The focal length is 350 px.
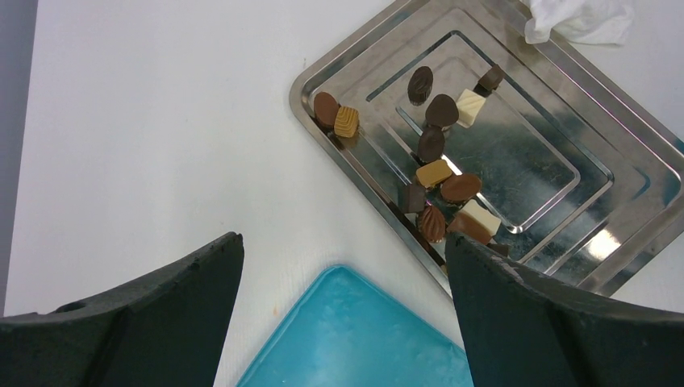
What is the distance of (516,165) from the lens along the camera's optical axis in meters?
0.337

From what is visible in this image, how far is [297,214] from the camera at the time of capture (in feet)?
1.135

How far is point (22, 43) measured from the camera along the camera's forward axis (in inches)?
16.58

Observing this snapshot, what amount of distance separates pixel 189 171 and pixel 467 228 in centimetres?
28.4

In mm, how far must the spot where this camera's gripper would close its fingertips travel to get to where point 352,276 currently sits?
187

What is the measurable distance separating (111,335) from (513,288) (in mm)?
89

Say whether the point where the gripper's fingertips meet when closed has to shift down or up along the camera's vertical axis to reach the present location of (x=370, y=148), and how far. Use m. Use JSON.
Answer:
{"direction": "up", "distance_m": 0.065}

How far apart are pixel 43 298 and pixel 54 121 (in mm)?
196

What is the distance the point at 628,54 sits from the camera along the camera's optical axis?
1.148 feet

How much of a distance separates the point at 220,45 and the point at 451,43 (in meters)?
0.256

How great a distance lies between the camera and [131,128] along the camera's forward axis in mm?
382

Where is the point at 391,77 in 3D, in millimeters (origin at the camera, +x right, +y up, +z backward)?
(47, 123, -367)

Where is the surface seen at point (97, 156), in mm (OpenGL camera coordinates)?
(-275, 42, -379)

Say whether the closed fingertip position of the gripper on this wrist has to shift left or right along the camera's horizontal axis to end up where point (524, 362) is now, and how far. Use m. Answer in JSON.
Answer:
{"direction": "right", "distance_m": 0.044}

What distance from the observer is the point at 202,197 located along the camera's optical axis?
35.8 cm

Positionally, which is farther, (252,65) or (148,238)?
(252,65)

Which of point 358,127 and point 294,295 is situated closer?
point 294,295

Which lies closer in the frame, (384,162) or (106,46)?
(384,162)

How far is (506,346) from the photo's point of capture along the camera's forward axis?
0.301 ft

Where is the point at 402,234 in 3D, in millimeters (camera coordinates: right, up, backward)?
(51, -37, -328)

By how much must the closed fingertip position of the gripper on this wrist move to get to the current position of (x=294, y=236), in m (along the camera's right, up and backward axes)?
(-0.050, -0.023, -0.192)

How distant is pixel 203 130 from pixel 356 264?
0.217 meters

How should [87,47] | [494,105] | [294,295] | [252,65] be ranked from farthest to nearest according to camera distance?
[87,47]
[252,65]
[494,105]
[294,295]

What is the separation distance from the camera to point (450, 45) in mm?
368

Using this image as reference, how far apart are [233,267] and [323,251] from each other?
0.673ft

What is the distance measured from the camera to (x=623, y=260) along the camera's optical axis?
0.309 meters

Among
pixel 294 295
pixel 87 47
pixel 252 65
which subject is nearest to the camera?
pixel 294 295
